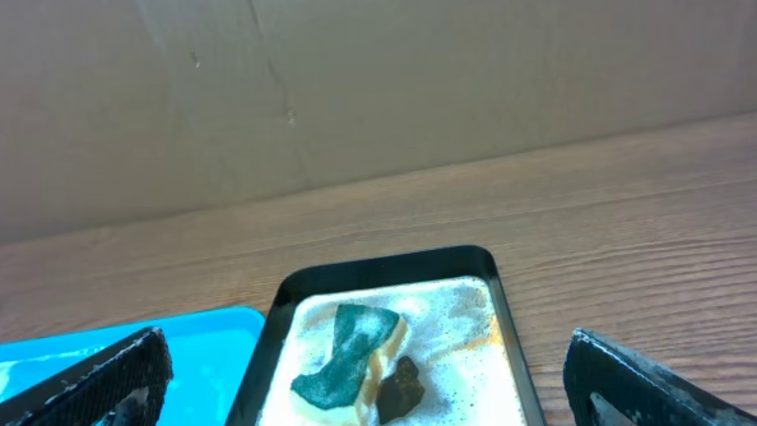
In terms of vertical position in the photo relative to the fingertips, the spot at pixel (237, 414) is further down.
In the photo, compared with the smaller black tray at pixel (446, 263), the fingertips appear lower.
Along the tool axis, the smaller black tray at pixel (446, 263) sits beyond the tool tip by 23.9 centimetres.
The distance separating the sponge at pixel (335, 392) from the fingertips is 19.2 centimetres.
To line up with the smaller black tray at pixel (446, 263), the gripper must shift right.
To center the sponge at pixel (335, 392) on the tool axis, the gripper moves 1.9 centimetres left and 15.1 centimetres down.
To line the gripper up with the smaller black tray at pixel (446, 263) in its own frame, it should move 7.1 centimetres right and 13.3 centimetres down.
